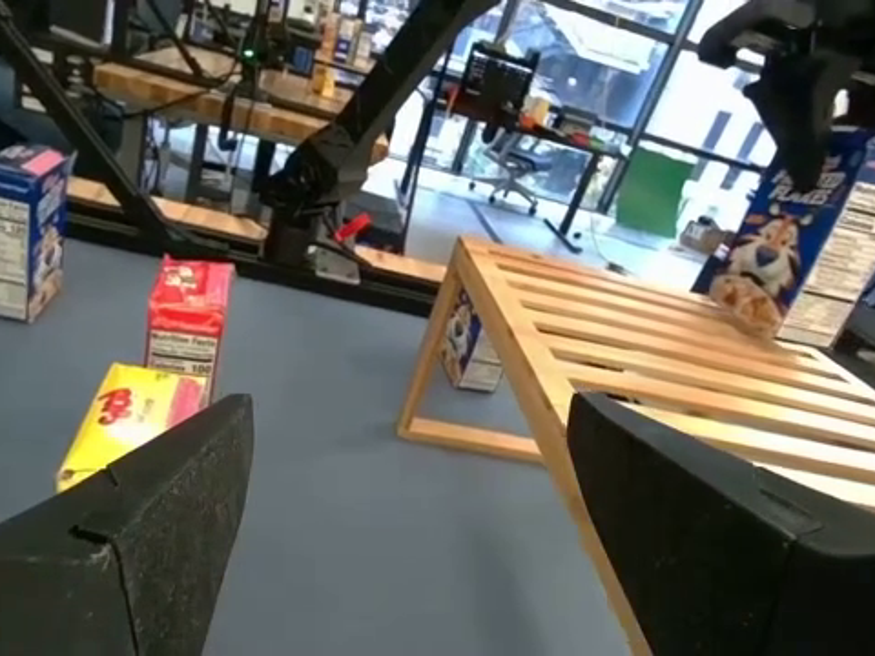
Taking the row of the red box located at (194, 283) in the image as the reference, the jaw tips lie below it.
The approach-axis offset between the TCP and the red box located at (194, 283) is 235 mm.
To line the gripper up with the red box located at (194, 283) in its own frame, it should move 113 mm left and 43 mm down.
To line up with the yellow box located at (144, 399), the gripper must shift left.
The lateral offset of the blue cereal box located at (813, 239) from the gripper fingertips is 241 mm right.
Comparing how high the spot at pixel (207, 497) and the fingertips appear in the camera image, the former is lower.
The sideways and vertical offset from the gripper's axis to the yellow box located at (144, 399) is 102 mm left and 58 mm down.
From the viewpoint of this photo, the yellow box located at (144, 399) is 242 mm away.
